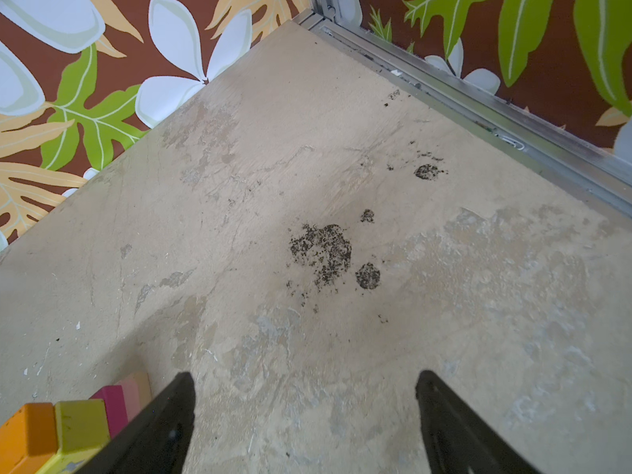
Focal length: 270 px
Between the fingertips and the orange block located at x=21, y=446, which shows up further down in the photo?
The orange block located at x=21, y=446
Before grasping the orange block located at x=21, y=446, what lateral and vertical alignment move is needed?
Left 146 millimeters; down 67 millimeters
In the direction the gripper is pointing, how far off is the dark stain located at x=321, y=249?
134 millimeters
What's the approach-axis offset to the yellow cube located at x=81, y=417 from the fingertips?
40 millimeters
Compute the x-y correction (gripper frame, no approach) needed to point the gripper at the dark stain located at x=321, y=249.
Right 18 millimeters; down 23 millimeters
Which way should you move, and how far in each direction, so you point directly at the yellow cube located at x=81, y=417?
Left 136 millimeters; down 80 millimeters
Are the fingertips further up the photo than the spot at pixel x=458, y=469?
Yes
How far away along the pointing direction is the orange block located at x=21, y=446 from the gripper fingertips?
17 millimeters
